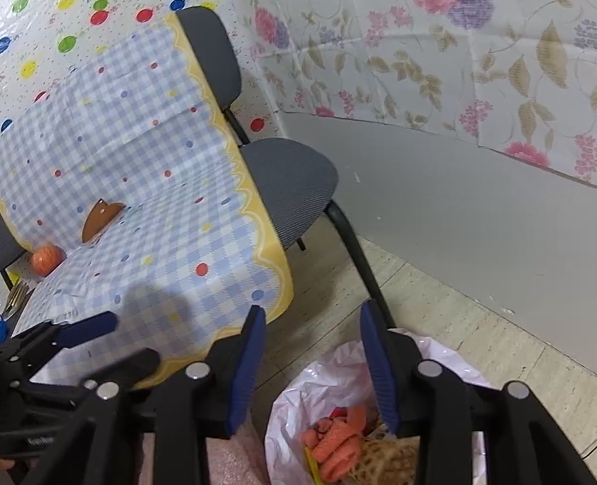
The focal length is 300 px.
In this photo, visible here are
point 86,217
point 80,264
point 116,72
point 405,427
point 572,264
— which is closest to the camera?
point 405,427

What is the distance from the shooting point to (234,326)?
0.338 m

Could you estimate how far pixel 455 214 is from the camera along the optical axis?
55.1 cm

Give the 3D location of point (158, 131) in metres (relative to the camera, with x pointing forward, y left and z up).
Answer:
(0.549, 0.289, 0.227)

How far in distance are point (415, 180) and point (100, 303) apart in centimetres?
60.6

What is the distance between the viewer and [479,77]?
332 mm

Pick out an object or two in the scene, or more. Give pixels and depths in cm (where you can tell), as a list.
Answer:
- blue checked cloth [154, 222]: 45.0 cm
- orange ball [47, 260]
- grey chair [302, 183]: 36.3 cm
- grey skirting wall [485, 213]: 48.0 cm

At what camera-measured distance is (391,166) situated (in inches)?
25.14

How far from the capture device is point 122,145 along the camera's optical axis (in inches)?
20.94

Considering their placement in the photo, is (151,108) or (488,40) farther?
(151,108)

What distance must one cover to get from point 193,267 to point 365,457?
33.1cm

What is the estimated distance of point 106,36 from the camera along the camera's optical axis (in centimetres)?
53.2

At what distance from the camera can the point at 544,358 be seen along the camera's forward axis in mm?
470

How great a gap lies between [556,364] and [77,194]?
1108 millimetres

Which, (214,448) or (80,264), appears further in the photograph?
(80,264)

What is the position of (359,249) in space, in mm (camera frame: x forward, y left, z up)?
(388, -79, -9)

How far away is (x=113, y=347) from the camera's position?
31.1 centimetres

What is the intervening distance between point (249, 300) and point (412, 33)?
458mm
